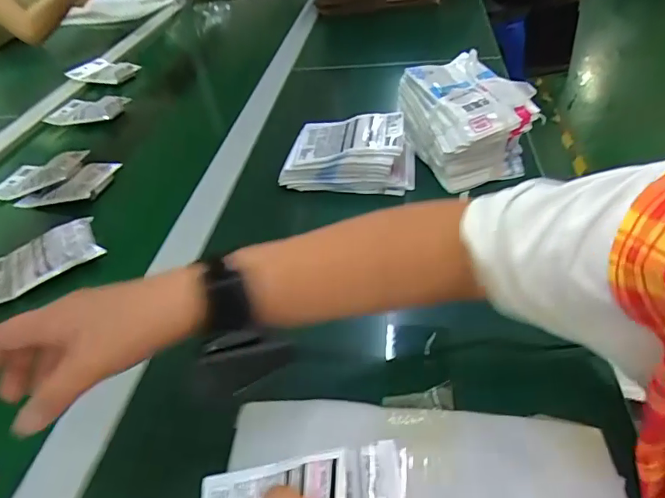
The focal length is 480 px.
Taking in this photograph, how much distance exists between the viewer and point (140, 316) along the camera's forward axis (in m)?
0.284

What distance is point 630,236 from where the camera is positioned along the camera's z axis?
0.239 meters

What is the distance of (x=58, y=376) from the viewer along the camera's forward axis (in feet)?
0.916

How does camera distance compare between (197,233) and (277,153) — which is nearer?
(277,153)

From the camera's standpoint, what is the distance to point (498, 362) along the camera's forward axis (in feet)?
1.294

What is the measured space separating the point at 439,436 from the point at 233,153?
1.176 metres

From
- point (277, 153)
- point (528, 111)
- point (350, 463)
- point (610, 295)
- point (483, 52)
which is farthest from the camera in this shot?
point (483, 52)

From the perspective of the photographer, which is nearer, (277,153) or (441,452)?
(441,452)

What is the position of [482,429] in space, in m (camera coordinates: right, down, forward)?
(0.111, 0.134, 0.353)

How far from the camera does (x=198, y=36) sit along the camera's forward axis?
1713 millimetres

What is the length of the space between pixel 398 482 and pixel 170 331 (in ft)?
0.572

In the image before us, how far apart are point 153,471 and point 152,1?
61.16 inches

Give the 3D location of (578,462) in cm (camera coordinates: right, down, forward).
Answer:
(17.3, 15.0, 33.4)

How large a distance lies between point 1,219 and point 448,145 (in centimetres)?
64.0

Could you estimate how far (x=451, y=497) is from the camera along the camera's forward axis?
1.092 feet

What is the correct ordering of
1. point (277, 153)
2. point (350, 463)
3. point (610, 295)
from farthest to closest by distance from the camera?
1. point (277, 153)
2. point (350, 463)
3. point (610, 295)

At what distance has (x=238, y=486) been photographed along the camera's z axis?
333 millimetres

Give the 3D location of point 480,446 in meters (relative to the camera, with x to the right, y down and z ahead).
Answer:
(0.108, 0.144, 0.348)

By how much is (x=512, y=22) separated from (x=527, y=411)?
1.969 meters

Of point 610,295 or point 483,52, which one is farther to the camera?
point 483,52

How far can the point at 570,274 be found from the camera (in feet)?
0.895

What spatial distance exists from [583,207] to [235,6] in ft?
5.340

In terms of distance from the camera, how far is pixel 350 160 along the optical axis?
0.590m
